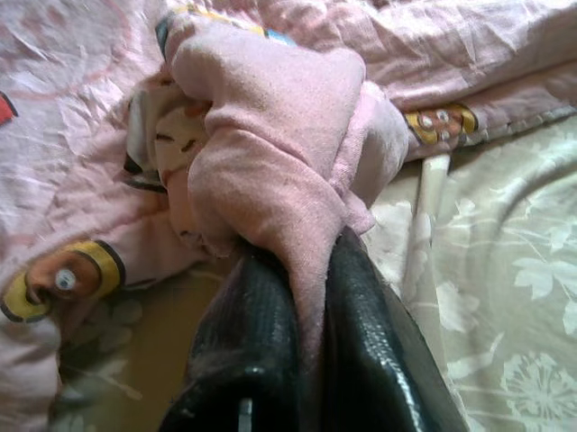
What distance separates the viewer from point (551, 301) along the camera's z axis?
0.991 feet

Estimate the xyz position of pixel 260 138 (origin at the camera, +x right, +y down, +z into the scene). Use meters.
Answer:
(-0.005, -0.016, 0.079)

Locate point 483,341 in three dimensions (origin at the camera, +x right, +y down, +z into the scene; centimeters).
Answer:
(16.1, 10.4, 28.8)

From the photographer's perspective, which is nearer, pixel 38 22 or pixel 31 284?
pixel 31 284

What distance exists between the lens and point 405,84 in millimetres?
350

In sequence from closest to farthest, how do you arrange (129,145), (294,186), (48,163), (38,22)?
1. (294,186)
2. (129,145)
3. (48,163)
4. (38,22)

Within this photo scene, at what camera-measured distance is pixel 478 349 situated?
0.936 feet

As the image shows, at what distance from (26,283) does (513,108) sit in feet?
1.489

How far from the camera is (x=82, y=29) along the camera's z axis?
418mm

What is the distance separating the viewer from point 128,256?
256 millimetres

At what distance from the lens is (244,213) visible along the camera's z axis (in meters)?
0.070

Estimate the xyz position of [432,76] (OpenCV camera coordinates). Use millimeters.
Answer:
(145, -135, 351)

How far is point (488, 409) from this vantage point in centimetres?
26.4

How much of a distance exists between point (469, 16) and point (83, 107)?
16.02 inches

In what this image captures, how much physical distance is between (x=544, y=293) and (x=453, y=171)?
13.6 cm

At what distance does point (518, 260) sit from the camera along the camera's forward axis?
0.320 m

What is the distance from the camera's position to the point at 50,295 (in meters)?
0.233

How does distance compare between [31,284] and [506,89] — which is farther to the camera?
[506,89]

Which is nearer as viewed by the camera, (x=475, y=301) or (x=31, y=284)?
(x=31, y=284)

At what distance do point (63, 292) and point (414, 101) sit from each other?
33.4 centimetres

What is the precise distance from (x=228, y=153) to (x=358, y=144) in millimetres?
37

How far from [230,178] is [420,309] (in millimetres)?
264

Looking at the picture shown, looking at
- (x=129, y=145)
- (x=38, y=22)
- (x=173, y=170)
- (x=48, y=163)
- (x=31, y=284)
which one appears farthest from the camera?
(x=38, y=22)
